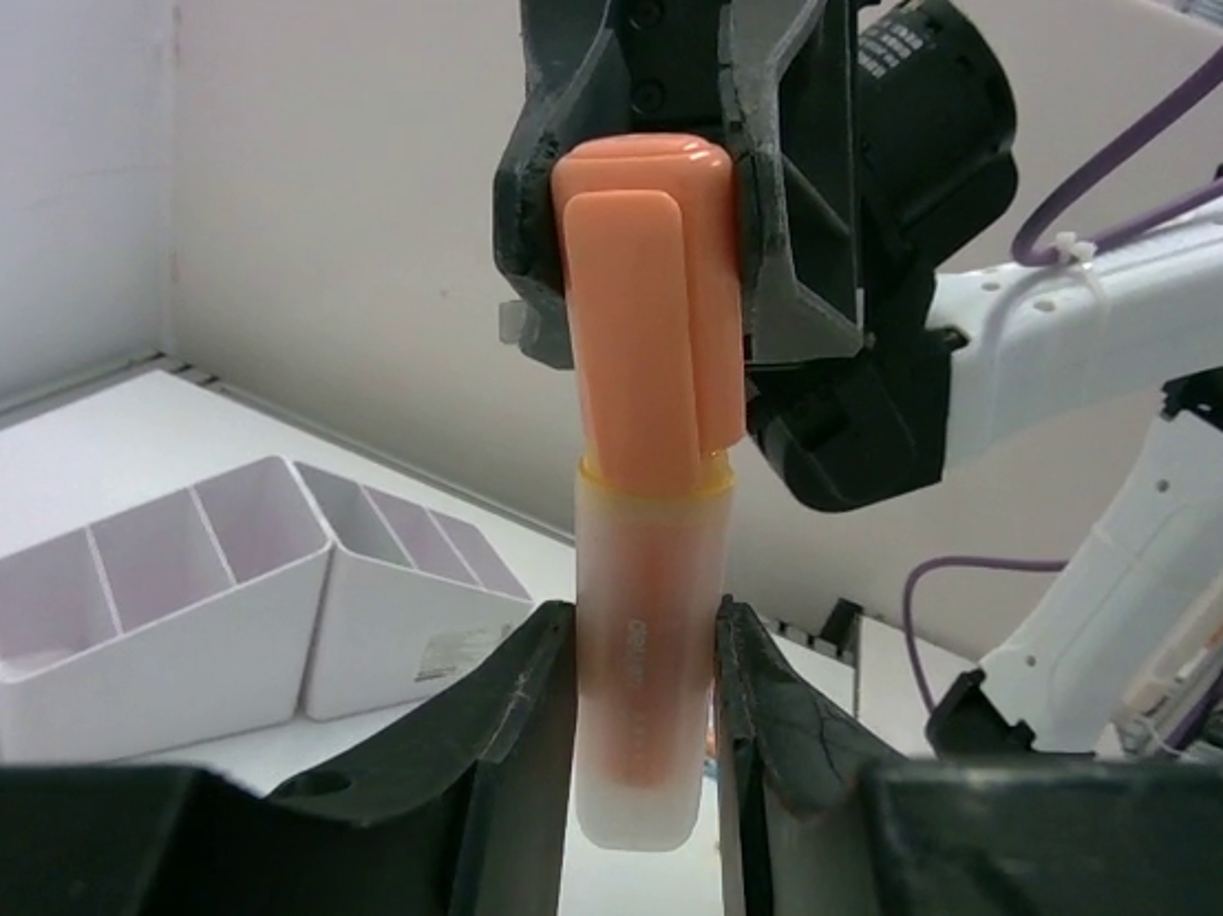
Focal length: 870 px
<question>Seen from the camera, which is farther off, the white organiser at (x=151, y=630) or the orange highlighter?</question>
<answer>the white organiser</answer>
<question>Tell me the distance between the white organiser at (x=151, y=630) and the orange highlighter at (x=647, y=215). Report lengths in inches.</question>
<answer>~16.3 in</answer>
<question>How wide do my fingers need to spread to hold the orange highlighter? Report lengths in inches.</question>
<answer>~0.9 in</answer>
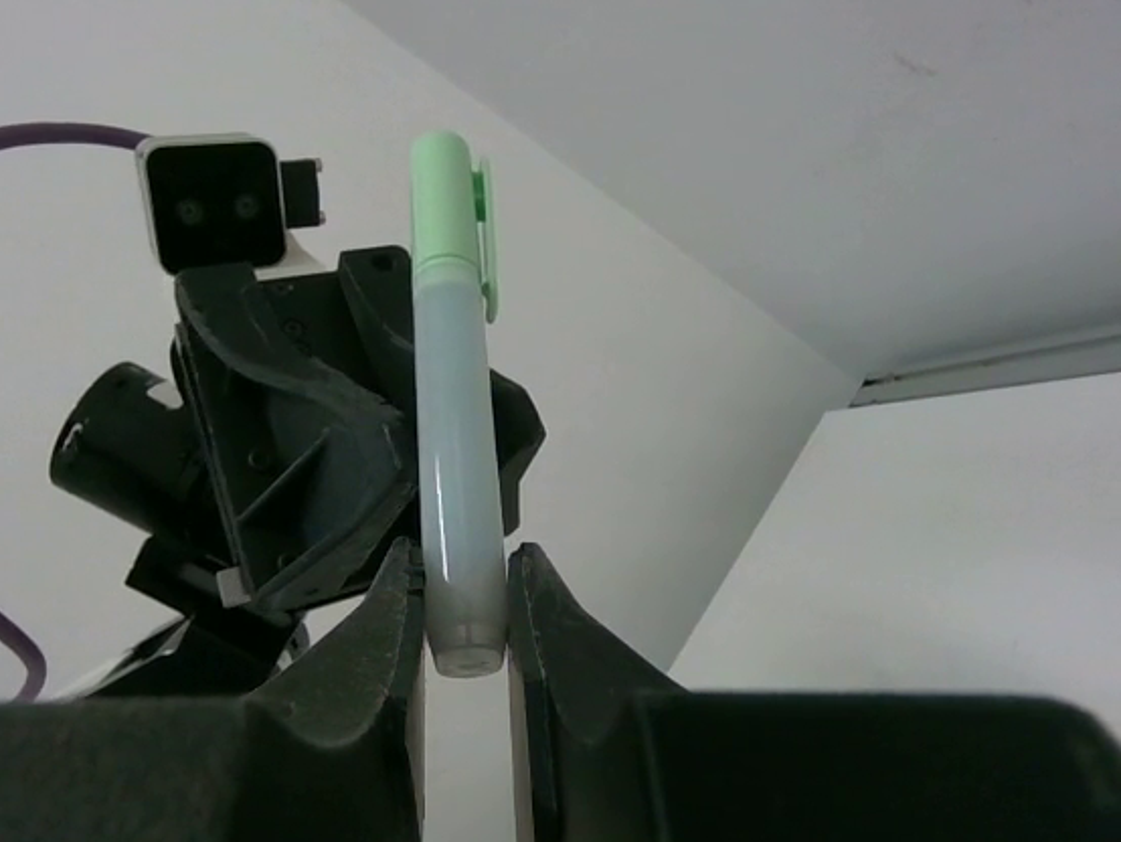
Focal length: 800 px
<question>How wide do my fingers need to spread to hold the green marker? Report lengths in inches.</question>
<answer>~0.5 in</answer>
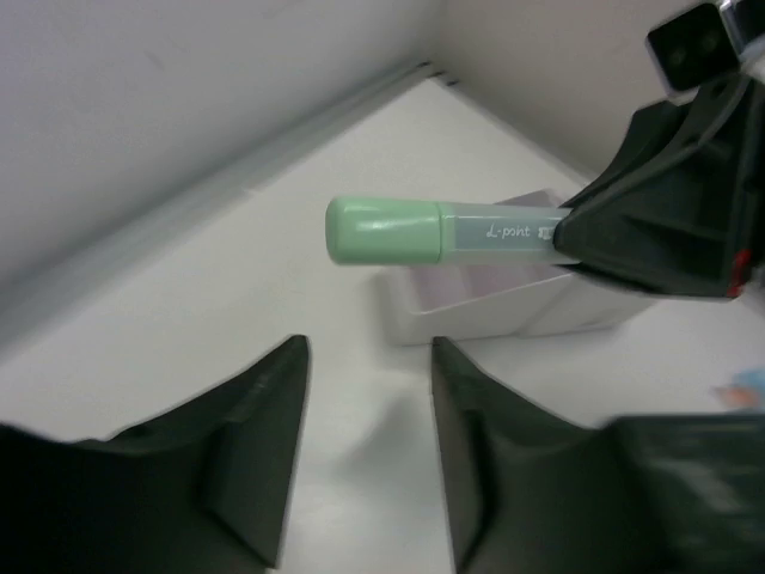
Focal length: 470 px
<question>How wide do my fingers need to spread to hold the marker? Report lengths in inches.</question>
<answer>~0.9 in</answer>
